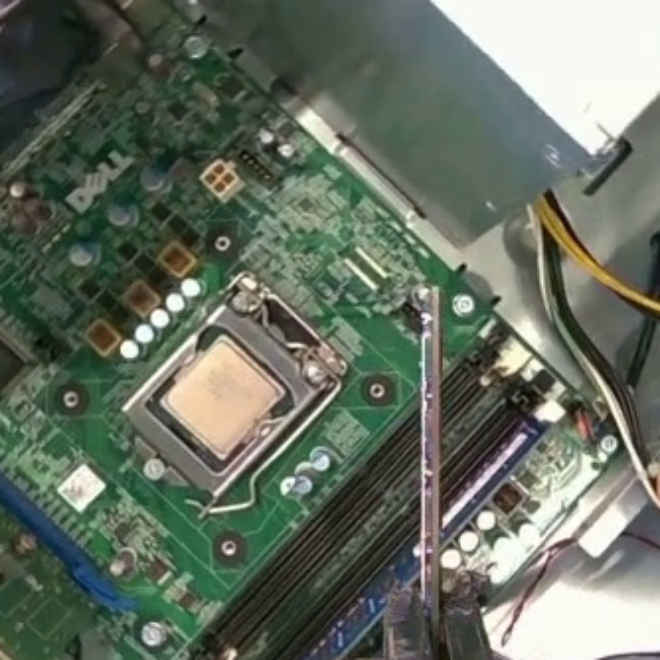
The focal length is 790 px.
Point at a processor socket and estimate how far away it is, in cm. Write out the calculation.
Position in the image: (236, 394)
Edge pixels: (169, 467), (302, 320)
Span in the image = sqrt((302 - 169)^2 + (467 - 320)^2) = 198 px
Real span ≈ 6.7 cm
Depth = focal length * real span / span in the image = 790 * 6.7 / 198 = 26.7 cm
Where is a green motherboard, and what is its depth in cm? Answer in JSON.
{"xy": [157, 330], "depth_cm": 27.1}
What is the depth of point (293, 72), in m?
0.264
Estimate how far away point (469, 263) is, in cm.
29.1
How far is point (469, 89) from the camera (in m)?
0.160
